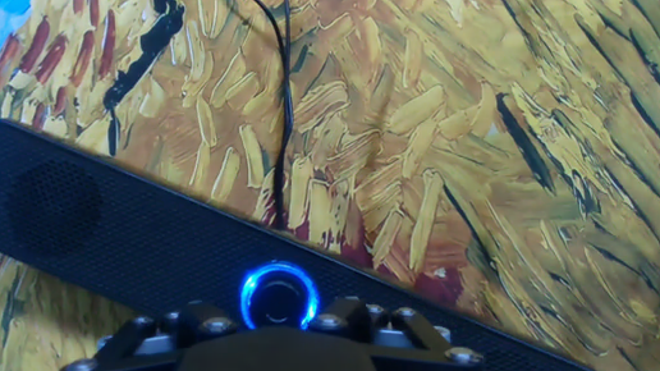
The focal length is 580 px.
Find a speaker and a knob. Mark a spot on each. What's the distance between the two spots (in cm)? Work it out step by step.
Speaker: pixel (76, 216), depth ≈ 26.4 cm
Knob: pixel (280, 296), depth ≈ 26.1 cm
Gap across the image ≈ 10.0 cm
Depth gap = 26.4 - 26.1 = 0.3 cm
Total distance = sqrt(gap across the image^2 + depth gap^2) = sqrt(10.0^2 + 0.3^2) = 10.0 cm
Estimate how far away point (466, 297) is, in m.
0.325
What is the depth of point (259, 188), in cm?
32.4
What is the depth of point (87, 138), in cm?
32.2
